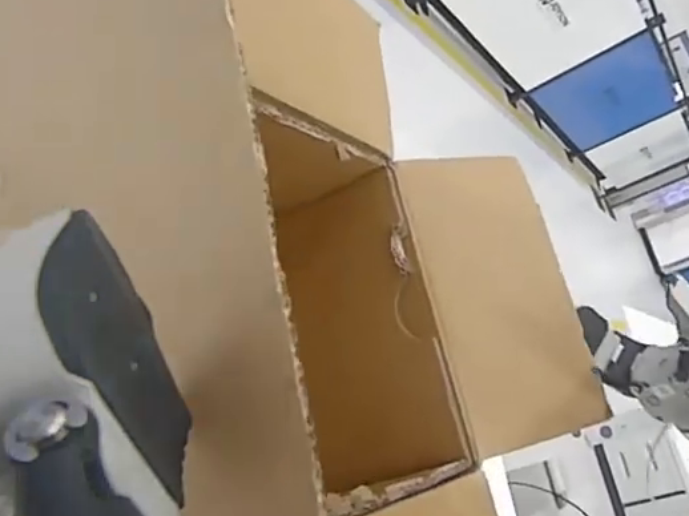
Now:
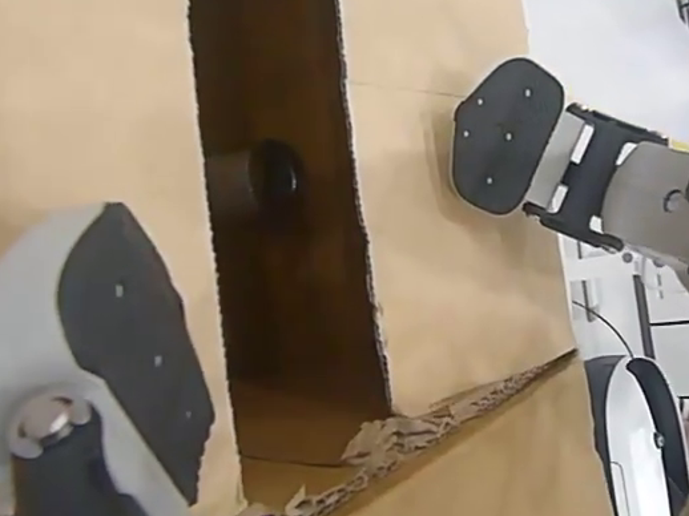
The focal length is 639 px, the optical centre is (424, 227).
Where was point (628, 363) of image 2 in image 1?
out of view
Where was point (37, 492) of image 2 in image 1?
on the gripper
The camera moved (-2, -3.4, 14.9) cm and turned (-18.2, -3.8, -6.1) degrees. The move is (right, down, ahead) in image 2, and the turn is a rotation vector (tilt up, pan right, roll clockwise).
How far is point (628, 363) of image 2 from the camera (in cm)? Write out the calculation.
In image 1: out of view, so can't triangulate
Depth by eye: about 202.1 cm
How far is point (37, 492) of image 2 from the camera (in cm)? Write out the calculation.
In image 1: it moves with the camera, so can't triangulate
Depth by eye: about 6.9 cm
